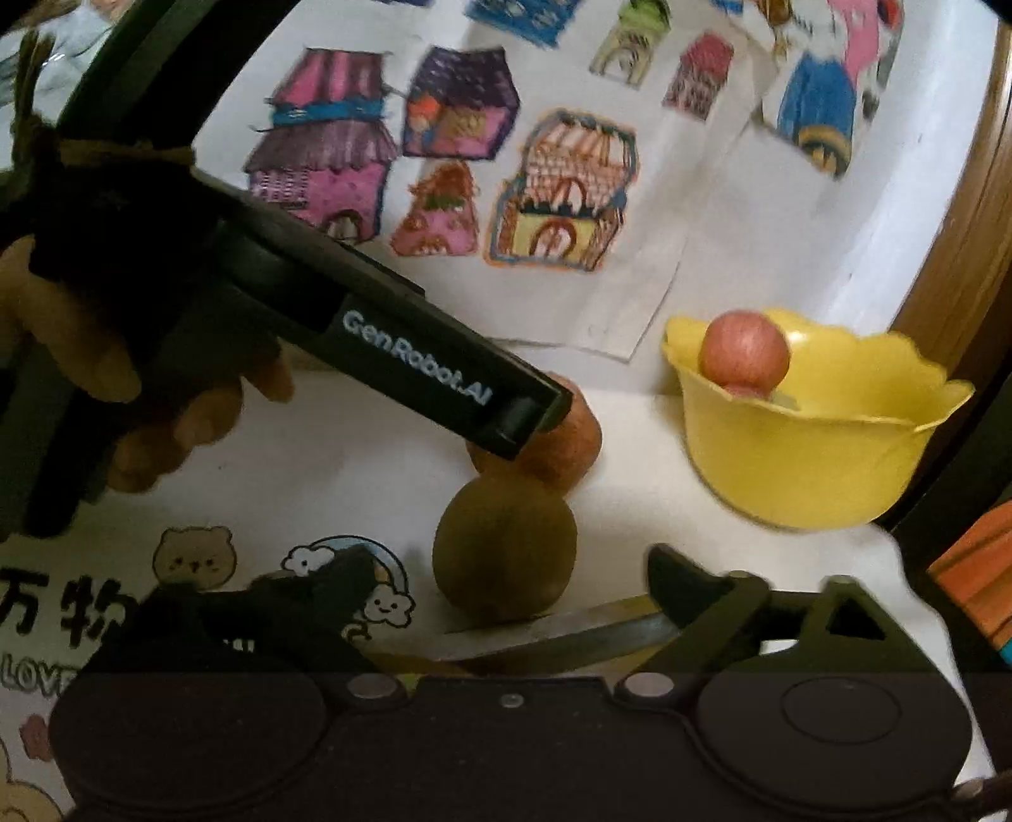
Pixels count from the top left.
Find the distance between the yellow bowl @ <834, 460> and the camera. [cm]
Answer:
Approx. 19.5 cm.
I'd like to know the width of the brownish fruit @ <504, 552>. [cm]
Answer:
Approx. 5.4 cm.
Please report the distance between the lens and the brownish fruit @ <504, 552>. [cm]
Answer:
Approx. 16.8 cm.
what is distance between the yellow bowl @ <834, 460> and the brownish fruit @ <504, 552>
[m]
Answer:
Approx. 0.168 m.
